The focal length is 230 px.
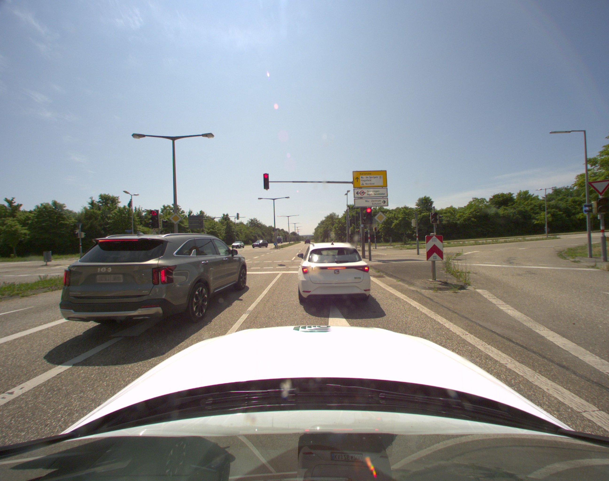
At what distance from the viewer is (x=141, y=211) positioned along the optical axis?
55.7 meters

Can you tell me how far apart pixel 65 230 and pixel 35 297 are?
51.0 metres

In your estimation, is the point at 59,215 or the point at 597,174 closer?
the point at 597,174

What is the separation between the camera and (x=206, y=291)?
4611 millimetres

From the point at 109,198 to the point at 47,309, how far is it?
64.9 m

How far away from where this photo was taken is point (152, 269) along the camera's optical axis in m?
3.56

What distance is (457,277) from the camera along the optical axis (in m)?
7.22

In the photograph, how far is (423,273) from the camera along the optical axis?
327 inches

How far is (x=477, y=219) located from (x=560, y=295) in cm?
6084

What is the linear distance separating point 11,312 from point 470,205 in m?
74.2

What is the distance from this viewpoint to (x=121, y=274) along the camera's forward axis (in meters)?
3.59

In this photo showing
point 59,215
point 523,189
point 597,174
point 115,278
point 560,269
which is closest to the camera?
point 115,278

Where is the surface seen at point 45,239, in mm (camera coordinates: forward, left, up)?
(40615, 46833, -7)

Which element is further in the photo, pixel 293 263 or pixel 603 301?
pixel 293 263

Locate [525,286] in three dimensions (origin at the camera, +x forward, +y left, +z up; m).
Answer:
(6.38, -6.06, -1.32)

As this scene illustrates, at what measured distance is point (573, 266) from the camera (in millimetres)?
10099

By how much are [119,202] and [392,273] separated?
69082 millimetres

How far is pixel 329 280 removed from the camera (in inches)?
191

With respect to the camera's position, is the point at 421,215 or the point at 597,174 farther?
the point at 421,215

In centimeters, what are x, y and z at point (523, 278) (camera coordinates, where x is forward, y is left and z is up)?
(767, -723, -130)

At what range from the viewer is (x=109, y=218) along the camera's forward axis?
48534 millimetres

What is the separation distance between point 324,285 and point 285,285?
3.00m

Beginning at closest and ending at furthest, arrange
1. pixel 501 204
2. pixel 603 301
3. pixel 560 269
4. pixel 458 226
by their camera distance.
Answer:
pixel 603 301 < pixel 560 269 < pixel 458 226 < pixel 501 204
